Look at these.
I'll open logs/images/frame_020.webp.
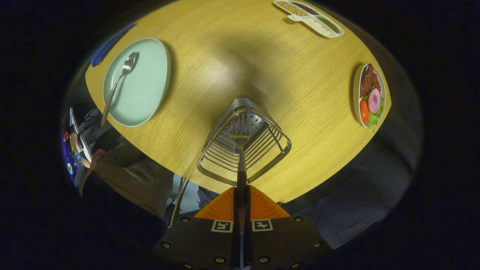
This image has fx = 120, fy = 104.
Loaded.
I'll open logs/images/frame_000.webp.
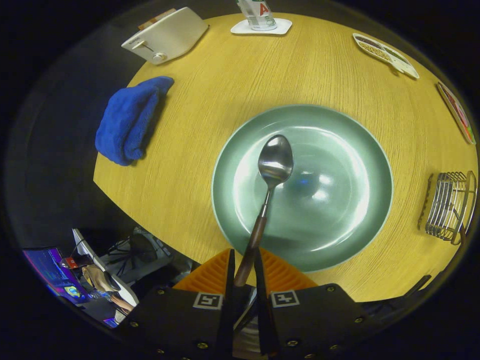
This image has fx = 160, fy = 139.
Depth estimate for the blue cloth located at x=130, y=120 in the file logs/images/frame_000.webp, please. 18.8 centimeters
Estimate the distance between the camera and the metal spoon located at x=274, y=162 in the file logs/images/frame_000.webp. 16.2 centimeters
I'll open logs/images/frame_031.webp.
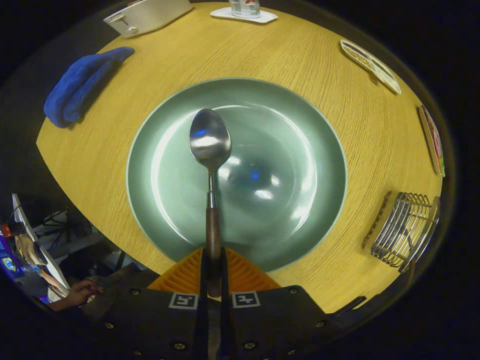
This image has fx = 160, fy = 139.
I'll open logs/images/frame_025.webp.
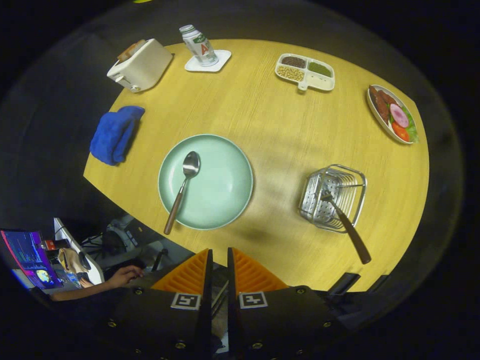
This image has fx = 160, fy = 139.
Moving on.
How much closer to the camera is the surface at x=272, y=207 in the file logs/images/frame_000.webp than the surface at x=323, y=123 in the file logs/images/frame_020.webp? 4.7 centimeters
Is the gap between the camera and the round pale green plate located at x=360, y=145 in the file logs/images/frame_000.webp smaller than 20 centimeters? Yes
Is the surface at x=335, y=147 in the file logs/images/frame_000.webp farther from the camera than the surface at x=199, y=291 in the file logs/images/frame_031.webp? Yes
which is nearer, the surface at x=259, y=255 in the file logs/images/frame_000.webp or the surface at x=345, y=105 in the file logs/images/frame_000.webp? The surface at x=259, y=255 in the file logs/images/frame_000.webp
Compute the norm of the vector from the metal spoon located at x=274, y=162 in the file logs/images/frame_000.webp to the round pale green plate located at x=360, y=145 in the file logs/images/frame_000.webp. 10.3 centimeters
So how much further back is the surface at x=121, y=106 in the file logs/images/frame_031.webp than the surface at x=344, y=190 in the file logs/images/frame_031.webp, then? 2.9 centimeters
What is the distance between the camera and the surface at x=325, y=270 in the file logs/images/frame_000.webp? 13.3 centimeters
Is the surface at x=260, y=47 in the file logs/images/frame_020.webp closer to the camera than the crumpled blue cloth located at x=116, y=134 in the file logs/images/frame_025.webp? Yes
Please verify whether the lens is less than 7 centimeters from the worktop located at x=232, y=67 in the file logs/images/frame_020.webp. No
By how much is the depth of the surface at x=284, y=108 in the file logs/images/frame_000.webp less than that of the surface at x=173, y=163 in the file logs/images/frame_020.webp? 9.3 centimeters
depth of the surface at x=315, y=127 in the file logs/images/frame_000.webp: 15.4 centimeters
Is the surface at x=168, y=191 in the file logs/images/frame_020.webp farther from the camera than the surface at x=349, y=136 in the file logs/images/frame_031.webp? Yes
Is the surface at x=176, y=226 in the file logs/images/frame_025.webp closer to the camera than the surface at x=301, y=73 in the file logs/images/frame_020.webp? No
